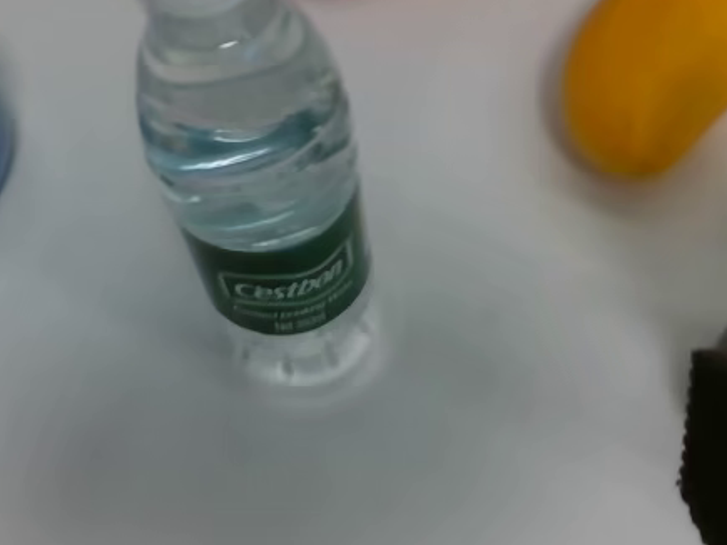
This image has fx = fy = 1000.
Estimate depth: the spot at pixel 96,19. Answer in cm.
That's 44.1 centimetres.
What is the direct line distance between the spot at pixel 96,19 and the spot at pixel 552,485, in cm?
28.0 centimetres or so.
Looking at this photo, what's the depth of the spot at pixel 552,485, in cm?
It's roughly 31.8 centimetres from the lens.
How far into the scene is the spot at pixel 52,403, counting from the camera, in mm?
342 millimetres or so.
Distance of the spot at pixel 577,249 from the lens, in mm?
Roughly 364 millimetres from the viewpoint.
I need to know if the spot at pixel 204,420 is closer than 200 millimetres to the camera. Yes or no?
no
